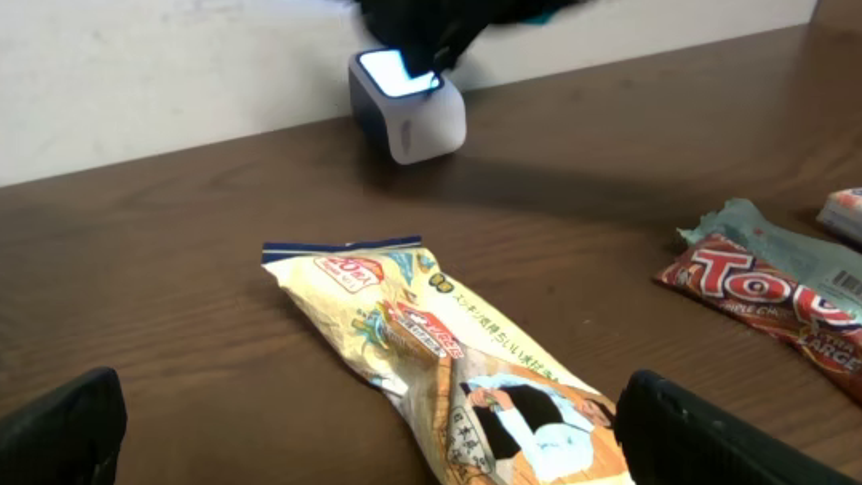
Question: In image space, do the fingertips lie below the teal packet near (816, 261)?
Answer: yes

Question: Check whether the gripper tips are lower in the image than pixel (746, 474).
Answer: no

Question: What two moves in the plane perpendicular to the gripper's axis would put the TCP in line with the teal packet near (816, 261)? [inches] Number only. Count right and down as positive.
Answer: (+10.4, +3.3)

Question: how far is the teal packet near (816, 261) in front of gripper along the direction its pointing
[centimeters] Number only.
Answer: 18.9

